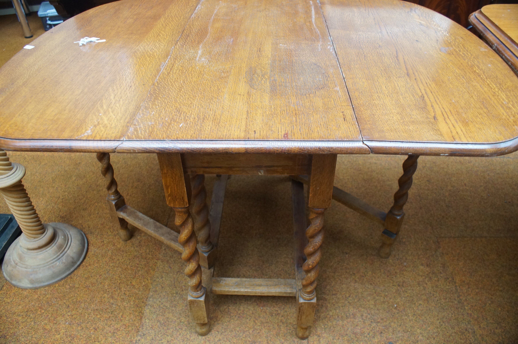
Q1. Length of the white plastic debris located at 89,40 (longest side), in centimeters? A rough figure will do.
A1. approx. 9cm

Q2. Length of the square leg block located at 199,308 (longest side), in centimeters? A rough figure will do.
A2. approx. 11cm

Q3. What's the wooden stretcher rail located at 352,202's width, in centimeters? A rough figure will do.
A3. approx. 4cm

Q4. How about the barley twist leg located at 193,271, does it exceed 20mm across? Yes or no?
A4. yes

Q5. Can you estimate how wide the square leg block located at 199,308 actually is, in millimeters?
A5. approx. 58mm

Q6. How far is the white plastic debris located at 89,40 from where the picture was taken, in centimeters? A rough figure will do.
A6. approx. 143cm

